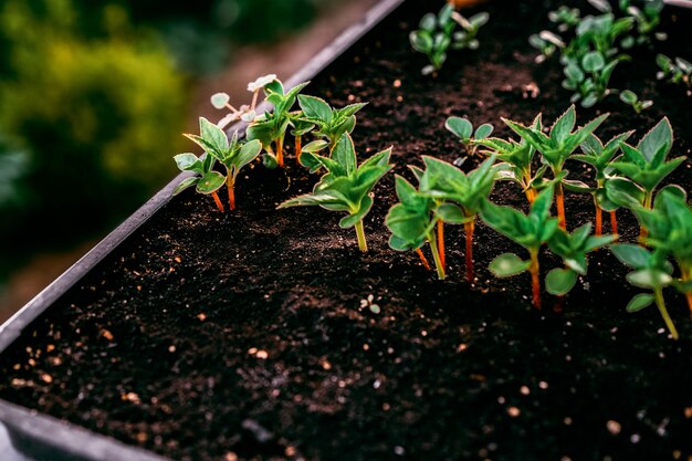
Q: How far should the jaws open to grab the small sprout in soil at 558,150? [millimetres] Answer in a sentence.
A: The width of the small sprout in soil at 558,150 is 50 millimetres.
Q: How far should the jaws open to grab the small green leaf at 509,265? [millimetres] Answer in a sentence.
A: The width of the small green leaf at 509,265 is 9 millimetres.
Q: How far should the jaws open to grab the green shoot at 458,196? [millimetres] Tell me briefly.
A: The width of the green shoot at 458,196 is 31 millimetres.
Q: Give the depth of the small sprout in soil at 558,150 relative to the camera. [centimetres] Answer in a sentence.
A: From where the picture was taken, the small sprout in soil at 558,150 is about 50.7 centimetres away.
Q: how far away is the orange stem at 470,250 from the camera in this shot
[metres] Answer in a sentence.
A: Looking through the camera, the orange stem at 470,250 is about 0.510 metres away.
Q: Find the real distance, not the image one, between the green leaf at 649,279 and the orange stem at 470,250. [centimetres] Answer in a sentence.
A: Going straight from the green leaf at 649,279 to the orange stem at 470,250 covers 8.8 centimetres.
